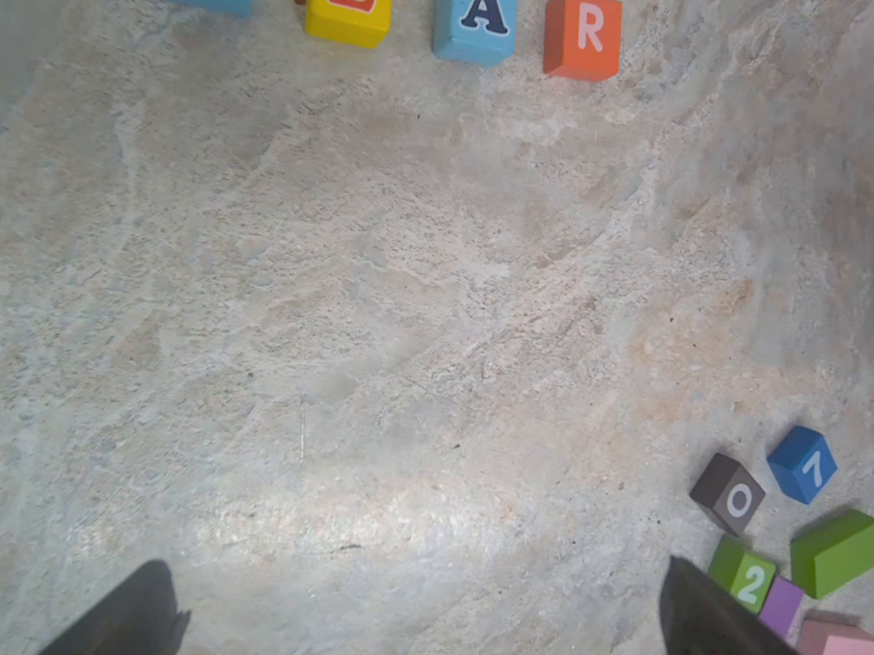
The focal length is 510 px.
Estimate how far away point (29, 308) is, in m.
0.173
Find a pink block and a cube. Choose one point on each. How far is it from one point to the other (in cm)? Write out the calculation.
Pink block: pixel (843, 649), depth: about 32.1 cm
Cube: pixel (475, 11), depth: about 19.8 cm
Difference in the image plane: about 39.6 cm
Depth difference = 32.1 - 19.8 = 12.3 cm
Distance = sqrt(difference in the image plane^2 + depth difference^2) = sqrt(39.6^2 + 12.3^2) = 41.5 cm
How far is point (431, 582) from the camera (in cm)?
23.5
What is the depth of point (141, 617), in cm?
8.1
